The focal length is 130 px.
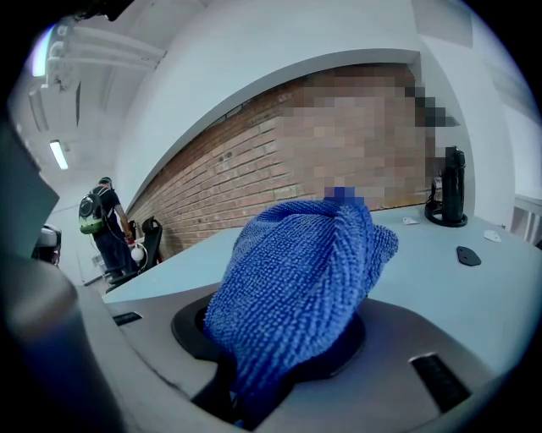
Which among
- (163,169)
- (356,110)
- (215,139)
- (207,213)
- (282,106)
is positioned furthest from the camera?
(163,169)

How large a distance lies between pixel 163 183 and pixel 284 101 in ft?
4.415

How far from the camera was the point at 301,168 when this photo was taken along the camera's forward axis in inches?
22.03

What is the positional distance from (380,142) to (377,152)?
48 millimetres

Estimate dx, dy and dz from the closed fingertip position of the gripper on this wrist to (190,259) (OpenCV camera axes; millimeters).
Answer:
(-315, 123, 343)

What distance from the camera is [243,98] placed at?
49.7 cm

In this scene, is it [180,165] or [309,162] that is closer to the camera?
[309,162]

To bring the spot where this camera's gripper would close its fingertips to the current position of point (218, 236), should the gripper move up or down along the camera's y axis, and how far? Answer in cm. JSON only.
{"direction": "down", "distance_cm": 6.8}

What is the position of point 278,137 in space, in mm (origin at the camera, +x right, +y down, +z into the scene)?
(33, -377, 562)

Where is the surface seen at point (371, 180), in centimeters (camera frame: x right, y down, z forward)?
(42.3, -14.8, 45.2)

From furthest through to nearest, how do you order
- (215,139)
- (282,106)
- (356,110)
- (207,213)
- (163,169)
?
(163,169)
(207,213)
(215,139)
(282,106)
(356,110)

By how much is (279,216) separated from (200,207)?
1005 millimetres

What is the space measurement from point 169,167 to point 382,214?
158.2 cm

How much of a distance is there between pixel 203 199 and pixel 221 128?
1.635 ft

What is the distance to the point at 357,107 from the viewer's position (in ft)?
1.271

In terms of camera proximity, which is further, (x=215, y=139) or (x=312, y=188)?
(x=215, y=139)

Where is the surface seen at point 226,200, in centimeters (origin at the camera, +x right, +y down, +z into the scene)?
(-28.6, -9.3, 78.8)

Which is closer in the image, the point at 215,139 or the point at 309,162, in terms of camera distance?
the point at 309,162

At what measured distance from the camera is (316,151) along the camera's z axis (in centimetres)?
51.5

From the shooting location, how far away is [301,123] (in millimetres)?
504

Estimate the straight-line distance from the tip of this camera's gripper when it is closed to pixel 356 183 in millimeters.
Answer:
562

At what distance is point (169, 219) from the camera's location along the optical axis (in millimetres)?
1201

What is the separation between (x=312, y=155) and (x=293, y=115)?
215 mm

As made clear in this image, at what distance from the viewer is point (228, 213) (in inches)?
31.80

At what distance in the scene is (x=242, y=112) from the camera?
0.592m

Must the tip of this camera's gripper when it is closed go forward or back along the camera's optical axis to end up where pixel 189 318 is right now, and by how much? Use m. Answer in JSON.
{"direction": "back", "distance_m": 0.060}

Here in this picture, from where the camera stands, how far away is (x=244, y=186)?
708 millimetres
